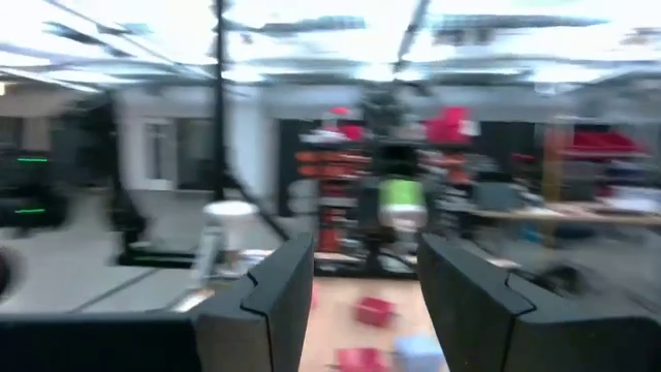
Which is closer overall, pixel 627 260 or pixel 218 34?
pixel 218 34

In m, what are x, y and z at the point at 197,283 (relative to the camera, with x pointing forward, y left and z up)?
(0.686, 0.278, -0.196)

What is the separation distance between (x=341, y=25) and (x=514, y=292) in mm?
4072

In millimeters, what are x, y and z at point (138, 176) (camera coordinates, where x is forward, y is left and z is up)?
(4724, 2756, 172)

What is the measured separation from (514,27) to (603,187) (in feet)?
6.370

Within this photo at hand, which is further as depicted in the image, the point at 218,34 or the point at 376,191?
the point at 218,34

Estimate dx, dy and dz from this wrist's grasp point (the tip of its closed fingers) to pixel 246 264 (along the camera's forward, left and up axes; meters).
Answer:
(0.596, 0.193, -0.141)

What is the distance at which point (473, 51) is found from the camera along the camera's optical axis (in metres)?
4.037

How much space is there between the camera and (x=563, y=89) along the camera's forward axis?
4.227 m

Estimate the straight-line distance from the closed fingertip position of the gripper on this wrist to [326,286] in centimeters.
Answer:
61.9

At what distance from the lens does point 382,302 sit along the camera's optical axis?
1.873 ft

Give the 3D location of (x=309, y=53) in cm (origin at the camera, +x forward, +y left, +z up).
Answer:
(414.2, 29.3, 167.5)

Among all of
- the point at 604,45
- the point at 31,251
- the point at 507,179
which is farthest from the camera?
the point at 604,45

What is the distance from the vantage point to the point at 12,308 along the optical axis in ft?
7.713

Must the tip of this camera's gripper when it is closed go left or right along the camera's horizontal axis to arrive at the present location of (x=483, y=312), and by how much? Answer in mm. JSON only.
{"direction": "right", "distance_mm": 20}

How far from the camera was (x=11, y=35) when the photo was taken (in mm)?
3655

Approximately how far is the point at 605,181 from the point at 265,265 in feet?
13.261

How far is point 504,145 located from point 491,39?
4.122 ft

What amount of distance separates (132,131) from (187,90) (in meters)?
0.965

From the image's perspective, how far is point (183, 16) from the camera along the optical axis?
11.840 feet

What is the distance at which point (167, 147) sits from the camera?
185.31 inches

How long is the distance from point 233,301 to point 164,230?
3992 mm

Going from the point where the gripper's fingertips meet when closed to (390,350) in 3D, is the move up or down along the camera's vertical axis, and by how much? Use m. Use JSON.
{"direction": "down", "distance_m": 0.210}

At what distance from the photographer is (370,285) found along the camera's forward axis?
70.9cm

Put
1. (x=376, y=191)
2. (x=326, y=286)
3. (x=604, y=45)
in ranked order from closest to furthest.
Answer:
(x=376, y=191), (x=326, y=286), (x=604, y=45)

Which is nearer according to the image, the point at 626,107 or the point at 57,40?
the point at 57,40

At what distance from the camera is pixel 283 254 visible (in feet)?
0.282
